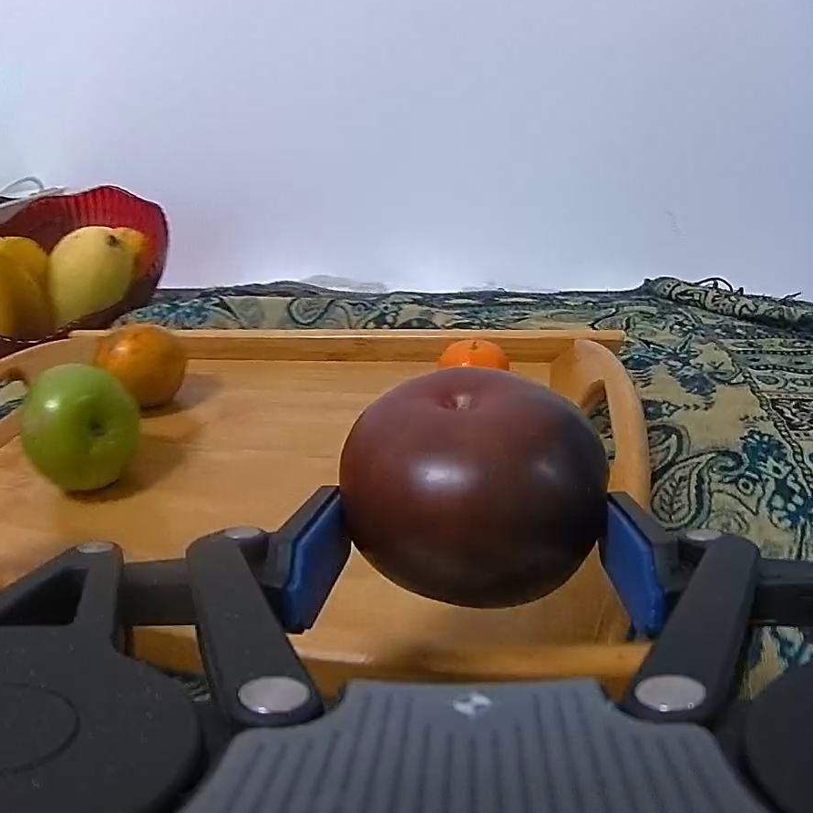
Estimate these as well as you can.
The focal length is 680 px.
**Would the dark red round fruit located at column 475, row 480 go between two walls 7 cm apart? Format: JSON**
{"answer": true}

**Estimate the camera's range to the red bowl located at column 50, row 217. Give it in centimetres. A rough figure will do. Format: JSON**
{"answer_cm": 59}

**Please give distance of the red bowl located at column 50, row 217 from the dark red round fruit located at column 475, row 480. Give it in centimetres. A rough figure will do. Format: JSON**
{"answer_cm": 66}

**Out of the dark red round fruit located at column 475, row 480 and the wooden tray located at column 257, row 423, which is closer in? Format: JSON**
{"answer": "dark red round fruit"}

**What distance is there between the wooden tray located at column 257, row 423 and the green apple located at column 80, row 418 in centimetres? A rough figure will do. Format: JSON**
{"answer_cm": 10}

